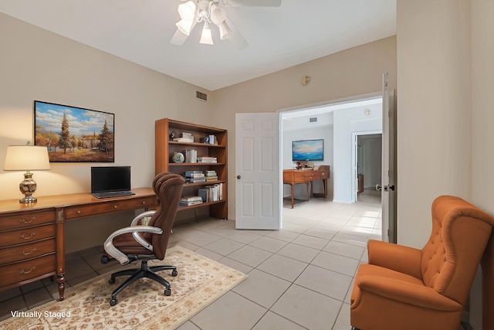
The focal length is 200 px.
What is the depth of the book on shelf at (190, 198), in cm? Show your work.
Edges: (180, 199), (202, 198)
Real span ≈ 38.3 cm
Apparent span = sqrt((202 - 180)^2 + (199 - 198)^2) = 22 px
Distance = focal length * real span / apparent span = 200 * 38.3 / 22 = 348.2 cm
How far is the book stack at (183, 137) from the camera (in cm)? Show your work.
Edges: (172, 137), (193, 137)
Real span ≈ 38.7 cm
Apparent span = 193 - 172 = 21 px
Distance = focal length * real span / apparent span = 200 * 38.7 / 21 = 368.6 cm
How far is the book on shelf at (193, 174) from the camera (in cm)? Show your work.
Edges: (184, 174), (203, 174)
Real span ≈ 34.7 cm
Apparent span = 203 - 184 = 19 px
Distance = focal length * real span / apparent span = 200 * 34.7 / 19 = 365.3 cm
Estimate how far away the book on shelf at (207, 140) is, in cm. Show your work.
Edges: (199, 138), (217, 140)
Real span ≈ 35.4 cm
Apparent span = sqrt((217 - 199)^2 + (140 - 138)^2) = 18 px
Distance = focal length * real span / apparent span = 200 * 35.4 / 18 = 393.3 cm
